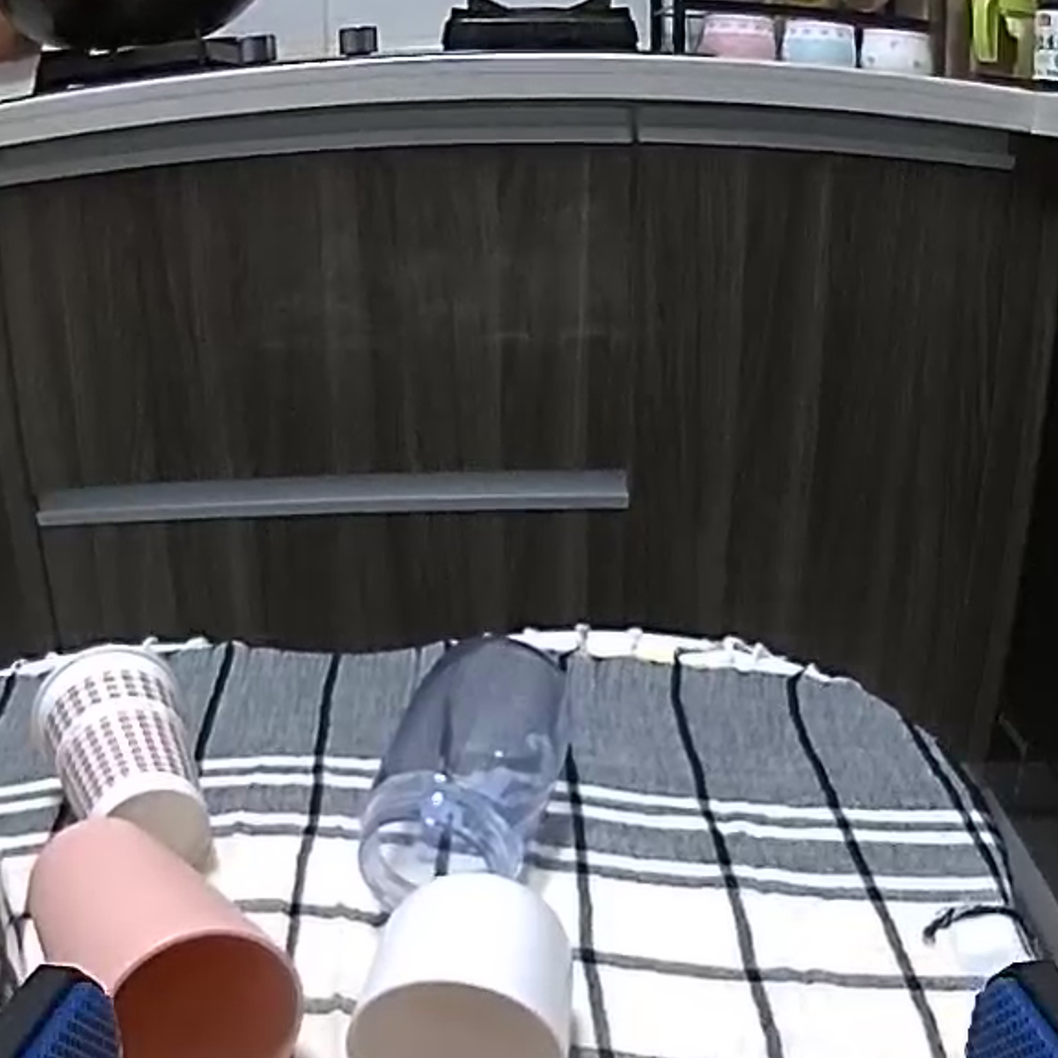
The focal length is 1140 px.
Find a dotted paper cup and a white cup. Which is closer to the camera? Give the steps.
Dotted paper cup: pixel (112, 731), depth: about 45.3 cm
White cup: pixel (458, 1029), depth: about 32.2 cm
Comparison: 32.2 < 45.3
Closer to the camera: white cup
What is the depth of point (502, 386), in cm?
101.6
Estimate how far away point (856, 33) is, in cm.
110.9
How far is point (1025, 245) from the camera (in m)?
0.949
